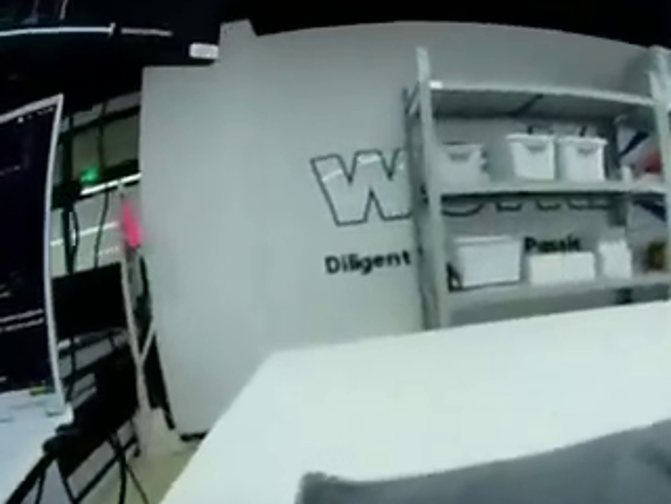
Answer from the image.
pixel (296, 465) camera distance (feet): 1.4
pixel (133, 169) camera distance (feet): 10.6
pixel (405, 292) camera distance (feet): 9.1
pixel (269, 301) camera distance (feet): 9.0
